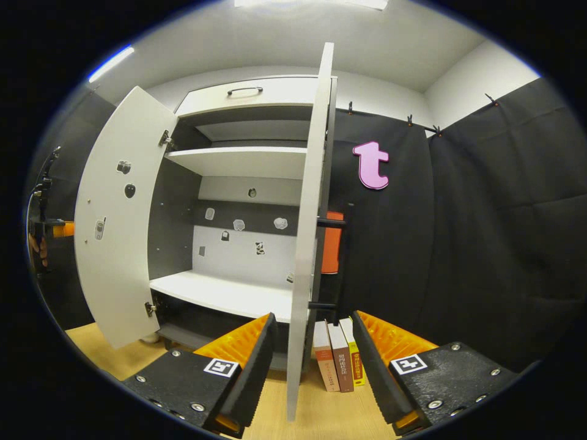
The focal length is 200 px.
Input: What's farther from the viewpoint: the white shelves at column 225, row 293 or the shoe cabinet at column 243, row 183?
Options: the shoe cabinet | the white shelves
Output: the shoe cabinet
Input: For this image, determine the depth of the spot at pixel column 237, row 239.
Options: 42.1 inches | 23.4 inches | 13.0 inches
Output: 23.4 inches
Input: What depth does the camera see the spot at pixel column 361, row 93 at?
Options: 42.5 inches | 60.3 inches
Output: 42.5 inches
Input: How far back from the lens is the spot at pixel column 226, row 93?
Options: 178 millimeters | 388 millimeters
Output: 388 millimeters
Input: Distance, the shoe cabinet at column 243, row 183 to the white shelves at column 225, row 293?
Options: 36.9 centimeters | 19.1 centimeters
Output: 36.9 centimeters
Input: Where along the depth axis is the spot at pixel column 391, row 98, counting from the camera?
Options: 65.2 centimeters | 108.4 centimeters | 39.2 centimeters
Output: 108.4 centimeters
